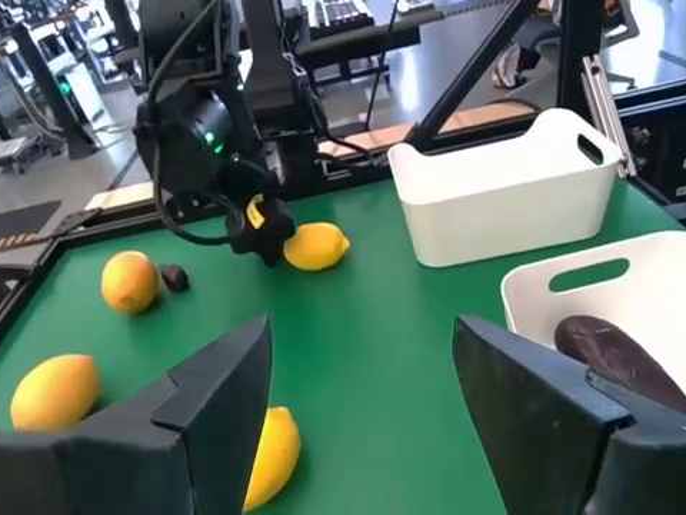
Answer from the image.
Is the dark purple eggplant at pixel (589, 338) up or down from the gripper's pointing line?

down

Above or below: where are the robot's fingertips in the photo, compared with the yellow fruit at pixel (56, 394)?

above

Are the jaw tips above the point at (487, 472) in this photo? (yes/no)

yes

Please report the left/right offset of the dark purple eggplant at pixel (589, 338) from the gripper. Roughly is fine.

6 inches right

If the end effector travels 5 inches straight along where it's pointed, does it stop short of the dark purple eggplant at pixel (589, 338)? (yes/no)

yes

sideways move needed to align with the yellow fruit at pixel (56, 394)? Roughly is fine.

9 inches left

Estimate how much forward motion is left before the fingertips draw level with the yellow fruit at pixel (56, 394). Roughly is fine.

9 inches

